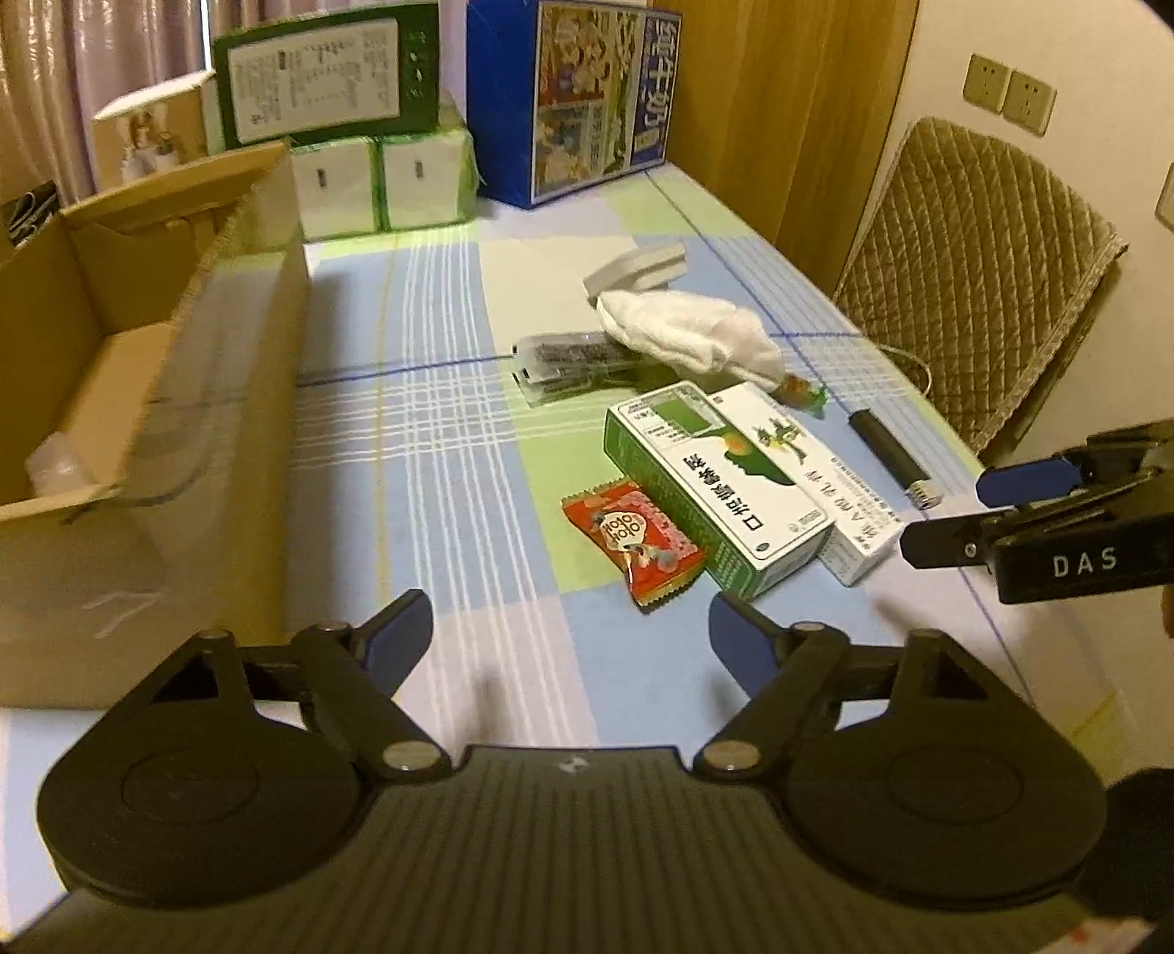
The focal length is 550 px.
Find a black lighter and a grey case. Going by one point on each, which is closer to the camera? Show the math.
Black lighter: pixel (892, 456), depth: about 30.3 cm
Grey case: pixel (639, 268), depth: about 34.4 cm
Comparison: 30.3 < 34.4
Answer: black lighter
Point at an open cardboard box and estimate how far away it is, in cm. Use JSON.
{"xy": [228, 353], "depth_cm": 18.4}
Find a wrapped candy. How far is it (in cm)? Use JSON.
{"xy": [800, 391], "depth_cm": 33.1}
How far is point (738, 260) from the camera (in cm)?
48.0
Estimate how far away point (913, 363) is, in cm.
76.0
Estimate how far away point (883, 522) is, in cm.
24.0
